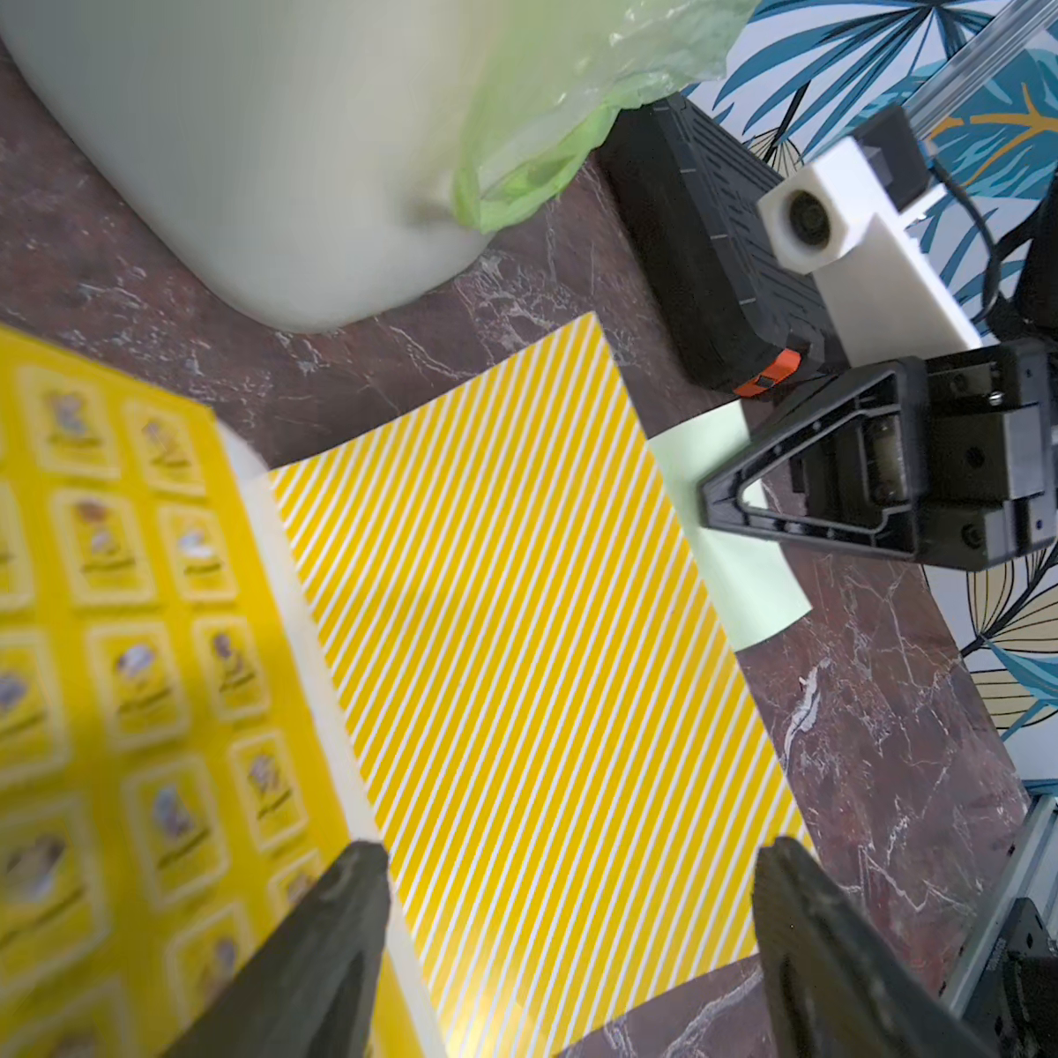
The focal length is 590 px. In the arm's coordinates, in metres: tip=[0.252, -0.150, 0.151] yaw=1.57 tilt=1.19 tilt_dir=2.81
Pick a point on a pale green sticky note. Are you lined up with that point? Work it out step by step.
Pale green sticky note: at (756, 592)
Spot straight below the gripper: (281, 909)
Offset right in the picture ≈ 0.100 m
Offset up in the picture ≈ 0.087 m
Picture right, in the arm's axes = (cos(yaw), sin(yaw)) = (cos(1.57), sin(1.57)) = (0.001, 1.000)
Picture up, in the arm's axes = (-sin(yaw), cos(yaw)) = (-1.000, 0.001)
Move = offset right × picture right + offset up × picture up = 0.100 × (0.001, 1.000) + 0.087 × (-1.000, 0.001) = (-0.087, 0.100) m
Goal = tip + move = (0.252, -0.150) + (-0.087, 0.100) = (0.165, -0.050) m
Length of the move = √((-0.087)² + 0.100²) = 0.133 m
Lined up (within 0.02 m)? 0.133 ≥ 0.02, so no
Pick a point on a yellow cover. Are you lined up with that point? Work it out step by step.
Yellow cover: at (580, 791)
Spot straight below the gripper: (281, 909)
Offset right in the picture ≈ 0.052 m
Offset up in the picture ≈ 0.026 m
Picture right, in the arm's axes = (cos(yaw), sin(yaw)) = (cos(1.57), sin(1.57)) = (0.001, 1.000)
Picture up, in the arm's axes = (-sin(yaw), cos(yaw)) = (-1.000, 0.001)
Move = offset right × picture right + offset up × picture up = 0.052 × (0.001, 1.000) + 0.026 × (-1.000, 0.001) = (-0.026, 0.052) m
Goal = tip + move = (0.252, -0.150) + (-0.026, 0.052) = (0.226, -0.098) m
Length of the move = √((-0.026)² + 0.052²) = 0.058 m
Lined up (within 0.02 m)? 0.058 ≥ 0.02, so no
